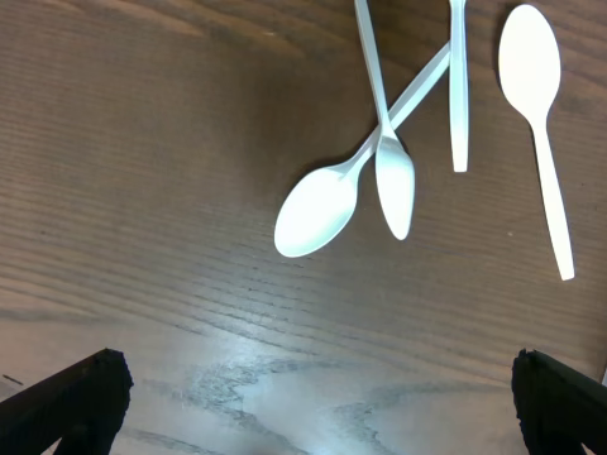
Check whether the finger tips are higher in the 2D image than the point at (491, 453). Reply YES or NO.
YES.
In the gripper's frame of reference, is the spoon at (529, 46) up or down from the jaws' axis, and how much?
2.5 inches up.
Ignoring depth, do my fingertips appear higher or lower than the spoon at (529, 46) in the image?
Lower.
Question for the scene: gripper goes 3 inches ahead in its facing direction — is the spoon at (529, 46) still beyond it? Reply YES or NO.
YES.
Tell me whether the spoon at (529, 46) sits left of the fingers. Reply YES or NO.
NO.
